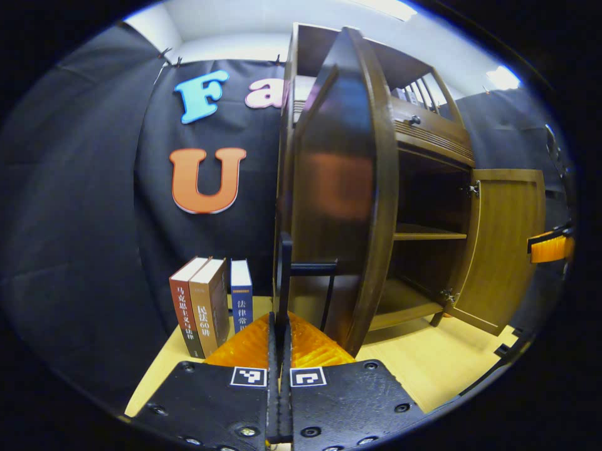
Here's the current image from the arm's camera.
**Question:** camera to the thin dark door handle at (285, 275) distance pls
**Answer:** 10.5 cm

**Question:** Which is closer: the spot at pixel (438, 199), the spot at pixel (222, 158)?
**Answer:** The spot at pixel (438, 199)

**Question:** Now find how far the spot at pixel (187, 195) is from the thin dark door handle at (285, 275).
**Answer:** 74.2 cm

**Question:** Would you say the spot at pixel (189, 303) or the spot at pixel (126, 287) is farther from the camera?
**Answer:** The spot at pixel (126, 287)

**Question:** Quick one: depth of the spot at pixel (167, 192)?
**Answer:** 65.9 cm

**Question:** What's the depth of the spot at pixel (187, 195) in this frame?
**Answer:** 68.5 cm

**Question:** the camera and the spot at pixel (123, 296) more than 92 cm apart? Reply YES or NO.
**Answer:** NO

